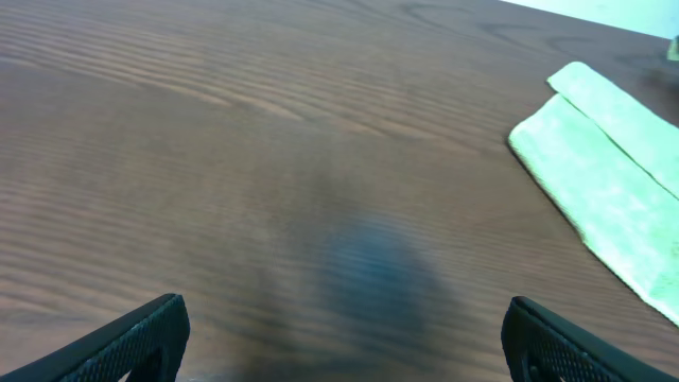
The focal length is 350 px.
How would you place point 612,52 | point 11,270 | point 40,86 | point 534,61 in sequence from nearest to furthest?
point 11,270 → point 40,86 → point 534,61 → point 612,52

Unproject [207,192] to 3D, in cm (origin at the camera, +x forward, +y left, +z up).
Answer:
(23.6, 9.2, -0.1)

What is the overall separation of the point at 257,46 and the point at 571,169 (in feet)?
1.056

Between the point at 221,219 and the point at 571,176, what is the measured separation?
29.8cm

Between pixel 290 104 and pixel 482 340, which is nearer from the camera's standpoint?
pixel 482 340

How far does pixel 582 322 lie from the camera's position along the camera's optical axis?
0.224m

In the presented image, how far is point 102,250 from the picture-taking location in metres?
0.201

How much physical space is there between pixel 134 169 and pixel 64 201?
4.4 centimetres

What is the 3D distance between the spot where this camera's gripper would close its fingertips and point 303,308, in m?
0.113

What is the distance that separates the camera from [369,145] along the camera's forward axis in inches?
11.33

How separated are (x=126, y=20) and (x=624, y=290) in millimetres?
486

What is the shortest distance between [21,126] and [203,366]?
8.58 inches

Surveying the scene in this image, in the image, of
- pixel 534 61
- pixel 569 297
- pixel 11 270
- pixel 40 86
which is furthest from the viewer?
pixel 534 61

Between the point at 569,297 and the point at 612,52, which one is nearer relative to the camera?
the point at 569,297

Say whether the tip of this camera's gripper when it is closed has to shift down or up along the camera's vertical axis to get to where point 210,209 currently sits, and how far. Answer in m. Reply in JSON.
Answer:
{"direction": "up", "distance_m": 0.022}

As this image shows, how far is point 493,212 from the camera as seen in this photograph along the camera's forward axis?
267mm

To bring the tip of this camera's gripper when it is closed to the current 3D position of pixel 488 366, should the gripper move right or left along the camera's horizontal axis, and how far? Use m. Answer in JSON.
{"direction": "right", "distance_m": 0.086}

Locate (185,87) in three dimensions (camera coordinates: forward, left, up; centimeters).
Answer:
(29.3, 13.4, 8.9)

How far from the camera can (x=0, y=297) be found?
178mm

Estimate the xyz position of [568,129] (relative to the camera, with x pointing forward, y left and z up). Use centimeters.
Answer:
(34.6, -22.9, 6.3)

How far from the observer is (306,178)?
0.841 ft

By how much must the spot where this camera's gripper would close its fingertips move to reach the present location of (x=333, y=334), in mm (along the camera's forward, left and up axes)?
(99, 4, -47)

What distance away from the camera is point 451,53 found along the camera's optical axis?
0.398 meters

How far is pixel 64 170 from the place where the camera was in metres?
0.227

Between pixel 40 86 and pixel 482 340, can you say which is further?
pixel 40 86

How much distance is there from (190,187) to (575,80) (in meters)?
0.434

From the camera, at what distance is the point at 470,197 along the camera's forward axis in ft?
0.891
